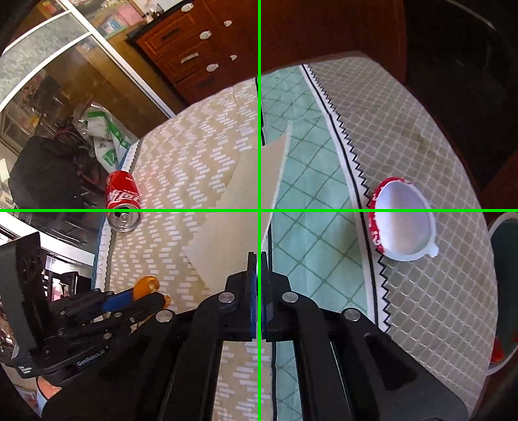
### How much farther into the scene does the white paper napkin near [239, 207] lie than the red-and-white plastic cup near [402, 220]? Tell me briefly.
Looks like 6.4 centimetres.

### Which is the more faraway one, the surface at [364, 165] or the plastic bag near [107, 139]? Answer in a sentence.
My answer is the plastic bag near [107, 139].

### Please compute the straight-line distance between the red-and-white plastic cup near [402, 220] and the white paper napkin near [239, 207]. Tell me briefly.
14.7 centimetres

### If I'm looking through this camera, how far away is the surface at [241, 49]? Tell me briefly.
Looks like 88.0 centimetres.

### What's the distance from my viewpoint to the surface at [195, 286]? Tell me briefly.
Close to 18.2 centimetres.

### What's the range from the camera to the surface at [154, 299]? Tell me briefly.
14.0 centimetres, roughly.

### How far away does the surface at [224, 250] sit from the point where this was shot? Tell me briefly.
Estimated at 18.1 centimetres.

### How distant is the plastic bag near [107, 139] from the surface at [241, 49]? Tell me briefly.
Just about 91.8 centimetres.

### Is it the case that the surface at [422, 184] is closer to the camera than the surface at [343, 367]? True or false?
False

